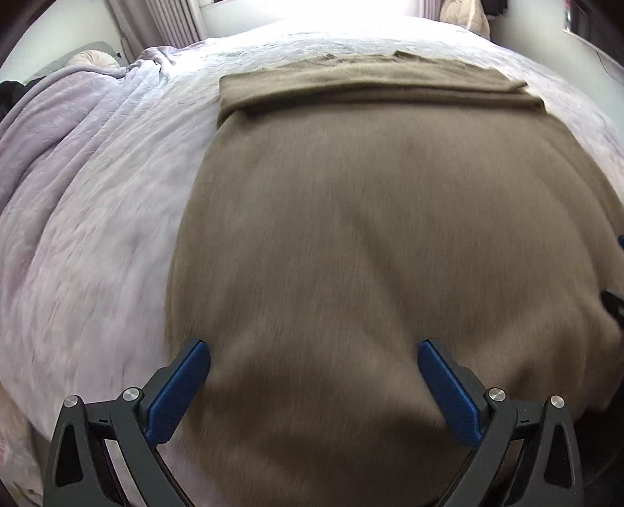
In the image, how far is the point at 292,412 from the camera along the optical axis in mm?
84

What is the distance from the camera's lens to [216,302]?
10.7 centimetres

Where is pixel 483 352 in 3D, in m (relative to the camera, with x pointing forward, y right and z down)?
(0.084, 0.076, 0.042)

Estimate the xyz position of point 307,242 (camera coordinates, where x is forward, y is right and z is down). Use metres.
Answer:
(0.112, -0.002, -0.005)

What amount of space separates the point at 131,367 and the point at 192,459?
58mm

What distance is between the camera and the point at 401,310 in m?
0.097

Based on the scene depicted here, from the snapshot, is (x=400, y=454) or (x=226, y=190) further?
(x=226, y=190)

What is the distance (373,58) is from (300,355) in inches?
12.67

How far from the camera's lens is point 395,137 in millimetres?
143

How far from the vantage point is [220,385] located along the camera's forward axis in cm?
9.0

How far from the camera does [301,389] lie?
8.7 centimetres

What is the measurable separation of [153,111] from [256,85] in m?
0.203

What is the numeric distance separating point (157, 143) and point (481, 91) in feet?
1.091

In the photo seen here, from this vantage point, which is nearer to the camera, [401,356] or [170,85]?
[401,356]

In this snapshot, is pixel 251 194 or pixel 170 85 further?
pixel 170 85

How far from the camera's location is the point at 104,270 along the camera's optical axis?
0.415 feet

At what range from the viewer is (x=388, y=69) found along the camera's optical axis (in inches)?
7.93

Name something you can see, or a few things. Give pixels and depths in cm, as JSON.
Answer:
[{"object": "brown garment", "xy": [390, 219], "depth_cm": 11.3}, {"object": "bed", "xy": [107, 204], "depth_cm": 15.7}]
